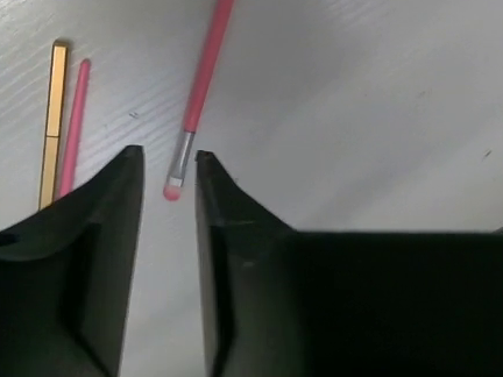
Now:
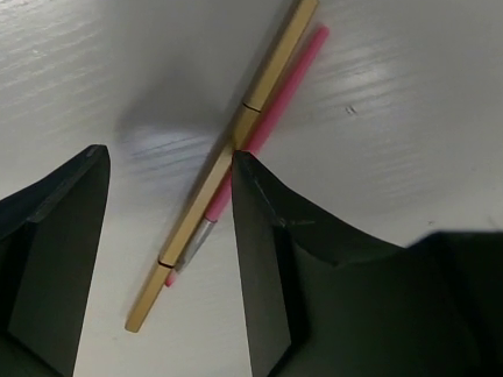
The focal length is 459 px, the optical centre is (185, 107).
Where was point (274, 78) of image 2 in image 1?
[61, 108]
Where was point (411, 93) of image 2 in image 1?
[174, 88]
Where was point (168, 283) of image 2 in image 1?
hidden
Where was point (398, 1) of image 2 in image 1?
[132, 27]
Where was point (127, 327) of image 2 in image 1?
hidden
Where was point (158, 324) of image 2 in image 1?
hidden
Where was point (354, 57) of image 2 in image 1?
[118, 75]
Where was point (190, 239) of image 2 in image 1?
hidden
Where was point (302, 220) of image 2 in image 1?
on the gripper
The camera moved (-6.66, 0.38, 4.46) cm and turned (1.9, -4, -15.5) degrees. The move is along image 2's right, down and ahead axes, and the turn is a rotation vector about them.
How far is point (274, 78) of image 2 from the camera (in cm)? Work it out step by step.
In image 1: (61, 108)
Lens distortion: small
Corrected for the turn = (61, 108) rotated by (-1.9, 4, 15.5) degrees = (97, 95)
Shift in x = 97 - 274 = -177 px
Pixels from centre = 97 - 185 = -88 px
Depth = (focal length * move right - pixels from centre * move ahead) / shift = (459 * (-6.66) - (-88) * 4.46) / (-177) = (-3056.94 - (-392.48)) / (-177) = -2664.46 / (-177) = 15.1 cm
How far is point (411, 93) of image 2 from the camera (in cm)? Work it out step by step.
In image 1: (174, 88)
Lens distortion: small
Corrected for the turn = (174, 88) rotated by (-1.9, 4, 15.5) degrees = (209, 105)
Shift in x = 209 - 411 = -202 px
Pixels from centre = 209 - 185 = 24 px
Depth = (focal length * move right - pixels from centre * move ahead) / shift = (459 * (-6.66) - 24 * 4.46) / (-202) = (-3056.94 - 107.04) / (-202) = -3163.98 / (-202) = 15.7 cm
